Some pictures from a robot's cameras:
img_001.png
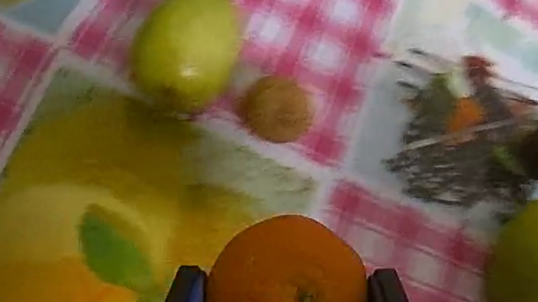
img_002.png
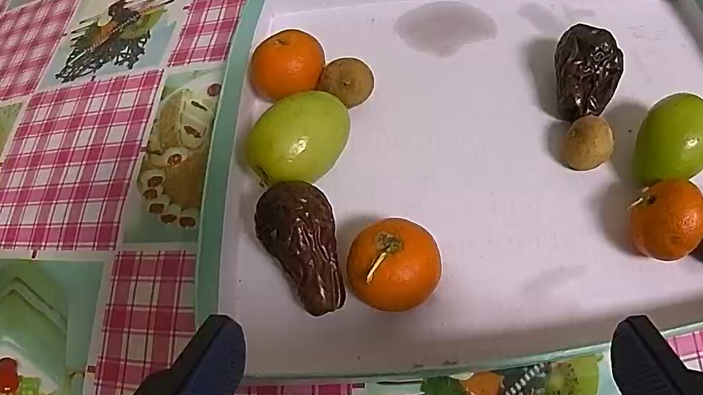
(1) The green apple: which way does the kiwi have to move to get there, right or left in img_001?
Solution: left
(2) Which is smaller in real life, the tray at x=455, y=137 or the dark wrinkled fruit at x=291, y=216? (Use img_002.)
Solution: dark wrinkled fruit
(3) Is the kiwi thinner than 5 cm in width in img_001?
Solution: Yes.
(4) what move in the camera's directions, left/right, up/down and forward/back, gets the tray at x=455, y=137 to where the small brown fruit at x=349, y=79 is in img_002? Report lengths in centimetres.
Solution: left: 5.1 / up: 2.8 / back: 0.7
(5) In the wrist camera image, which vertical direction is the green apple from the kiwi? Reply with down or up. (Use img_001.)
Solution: up
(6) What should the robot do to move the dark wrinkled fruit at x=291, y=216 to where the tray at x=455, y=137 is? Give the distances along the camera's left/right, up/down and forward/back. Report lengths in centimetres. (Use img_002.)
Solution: right: 6.5 / up: 3.5 / forward: 5.3
